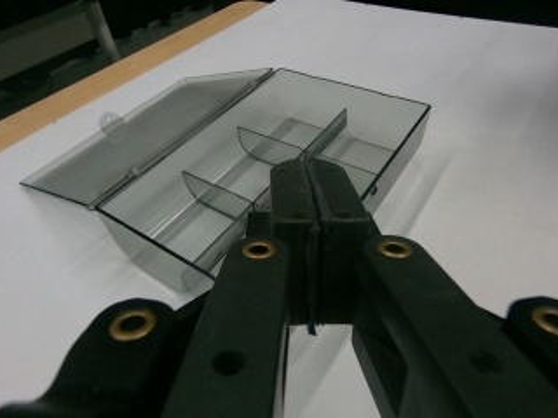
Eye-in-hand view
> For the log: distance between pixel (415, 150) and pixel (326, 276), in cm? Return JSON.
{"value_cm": 20.7}
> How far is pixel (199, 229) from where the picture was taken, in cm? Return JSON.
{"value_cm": 25.0}
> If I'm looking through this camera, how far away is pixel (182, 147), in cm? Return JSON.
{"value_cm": 25.3}
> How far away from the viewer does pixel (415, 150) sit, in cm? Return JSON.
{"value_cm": 26.6}
